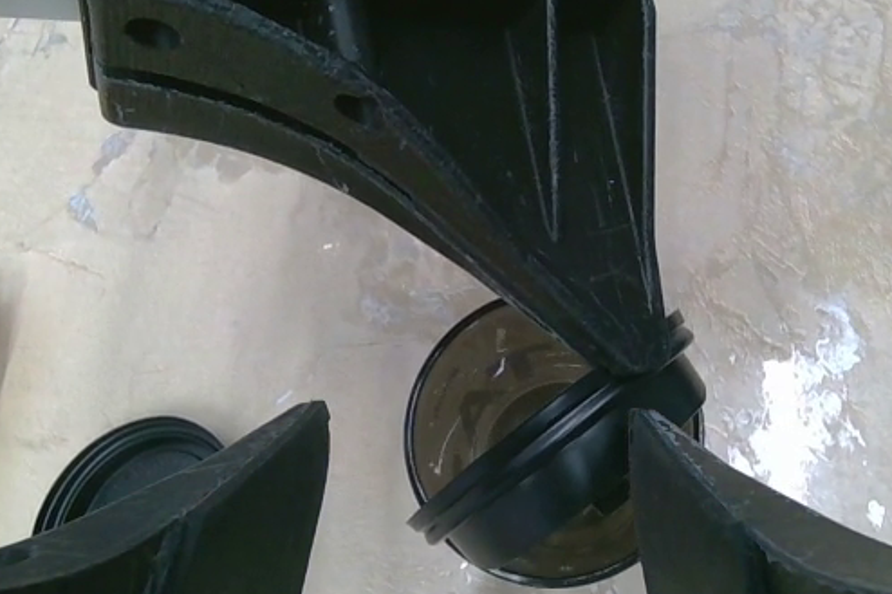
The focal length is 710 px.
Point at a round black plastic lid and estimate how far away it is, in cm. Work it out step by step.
Location: (145, 452)
Edges: (48, 497), (198, 426)
Size in the image = sqrt((198 - 48)**2 + (497 - 426)**2) = 166 px
Physical size ~ 7.0 cm
Distance from the camera = focal length * physical size / size in the image = 710 * 7.0 / 166 = 29.9 cm
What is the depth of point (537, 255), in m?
0.14
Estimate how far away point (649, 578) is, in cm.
13.0
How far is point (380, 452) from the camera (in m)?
0.31
